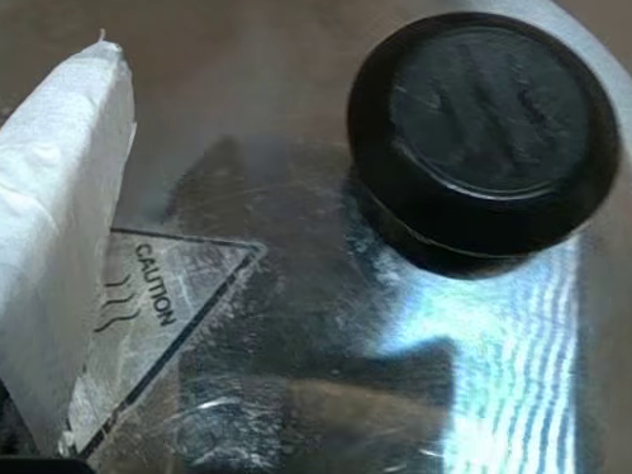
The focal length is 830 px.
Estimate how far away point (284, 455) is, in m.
0.12
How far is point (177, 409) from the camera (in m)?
0.12
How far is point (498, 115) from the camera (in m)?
0.12
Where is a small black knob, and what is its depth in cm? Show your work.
Location: (480, 108)
Opposite edges: (348, 134), (617, 134)
Span in the image = 617 - 348 = 269 px
Actual span ~ 4.0 cm
Distance = focal length * actual span / span in the image = 830 * 4.0 / 269 = 12.3 cm
